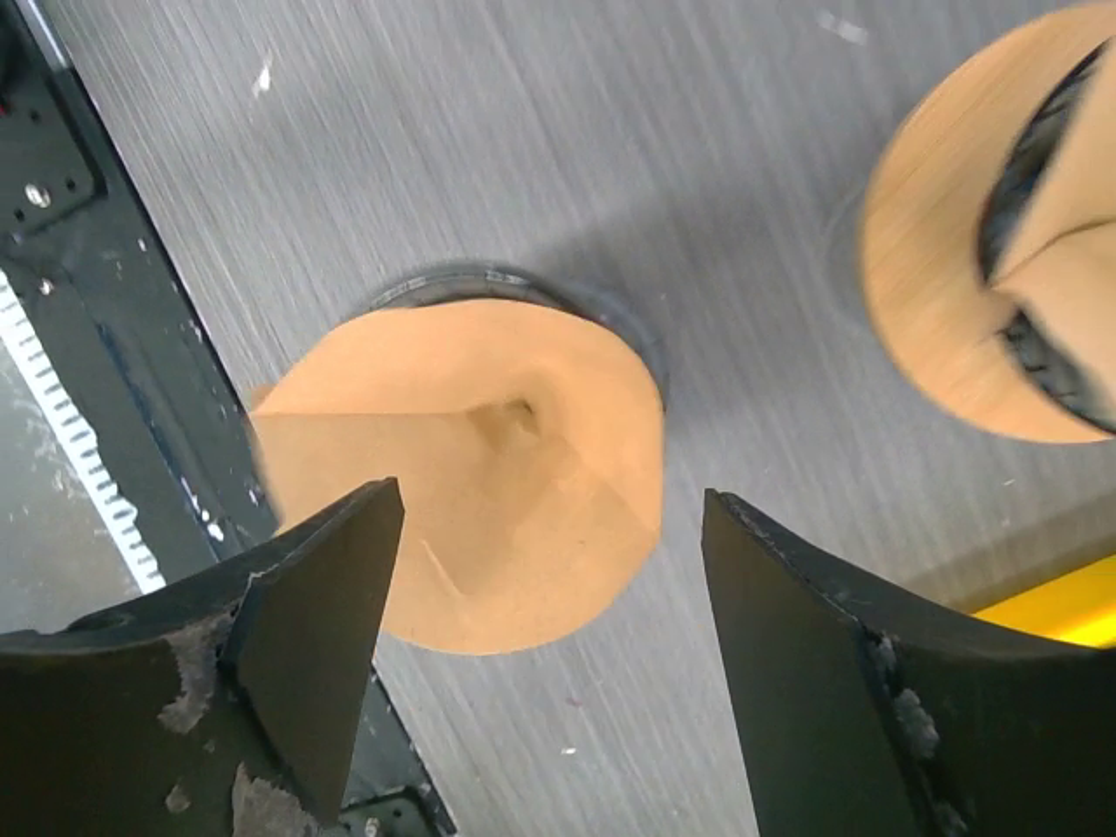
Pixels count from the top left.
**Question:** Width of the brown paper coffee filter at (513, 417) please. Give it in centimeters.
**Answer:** My estimate is 10.8 centimeters.

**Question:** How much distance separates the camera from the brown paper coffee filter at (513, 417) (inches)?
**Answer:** I'd say 9.9 inches.

